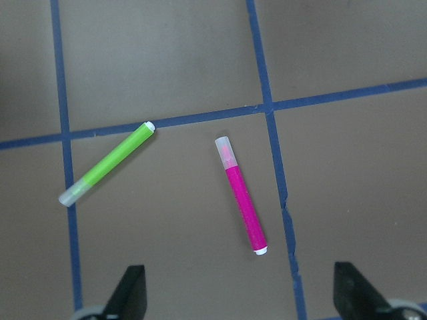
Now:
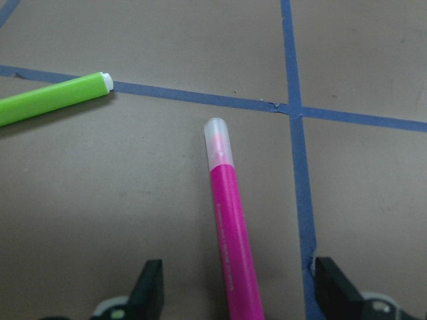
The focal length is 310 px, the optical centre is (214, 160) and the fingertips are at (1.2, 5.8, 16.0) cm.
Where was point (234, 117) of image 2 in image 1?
[231, 125]
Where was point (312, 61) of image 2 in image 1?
[276, 56]
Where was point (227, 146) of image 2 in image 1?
[231, 153]
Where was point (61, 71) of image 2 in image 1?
[120, 123]
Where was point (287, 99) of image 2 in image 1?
[262, 99]
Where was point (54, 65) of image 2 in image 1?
[113, 119]
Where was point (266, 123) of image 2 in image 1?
[251, 124]
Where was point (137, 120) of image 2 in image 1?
[176, 146]
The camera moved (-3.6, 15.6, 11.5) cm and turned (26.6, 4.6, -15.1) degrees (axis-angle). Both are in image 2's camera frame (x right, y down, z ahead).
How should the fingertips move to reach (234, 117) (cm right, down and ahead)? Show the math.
Same point in image 1: (231, 125)
Lens distortion: small
Corrected for the turn = (231, 125) rotated by (-26.6, -4.6, 15.1) degrees = (195, 275)
Disparity in y = 275 − 117 = 158 px
Pixels from centre = 275 − 160 = 115 px
Depth = (focal length × move down − pixels from centre × move ahead) / disparity = (310 × 15.6 − 115 × 11.5) / 158 = (4836 − 1322.5) / 158 = 3513.5 / 158 = 22.2 cm
Right of the camera = (x − centre x) × depth / focal length = (234 − 214) × 22.2 / 310 = 1.4 cm
Down from the camera = (y − centre y) × depth / focal length = (117 − 160) × 22.2 / 310 = -3.1 cm
Offset = (right, down, depth) − fingertips = (1.4, -3.1, 22.2) − (1.2, 5.8, 16.0) = (0.2, -8.9, 6.2) cm
Between the fingers? no
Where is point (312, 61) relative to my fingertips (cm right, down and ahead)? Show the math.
Same point in image 1: (276, 56)
Lens distortion: small
Corrected for the turn = (276, 56) rotated by (-26.6, -4.6, 15.1) degrees = (254, 218)
Disparity in y = 218 − 61 = 157 px
Pixels from centre = 218 − 160 = 58 px
Depth = (focal length × move down − pixels from centre × move ahead) / disparity = (310 × 15.6 − 58 × 11.5) / 157 = (4836 − 667) / 157 = 4169 / 157 = 26.6 cm
Right of the camera = (x − centre x) × depth / focal length = (312 − 214) × 26.6 / 310 = 8.4 cm
Down from the camera = (y − centre y) × depth / focal length = (61 − 160) × 26.6 / 310 = -8.5 cm
Offset = (right, down, depth) − fingertips = (8.4, -8.5, 26.6) − (1.2, 5.8, 16.0) = (7.2, -14.3, 10.6) cm
Between the fingers? no
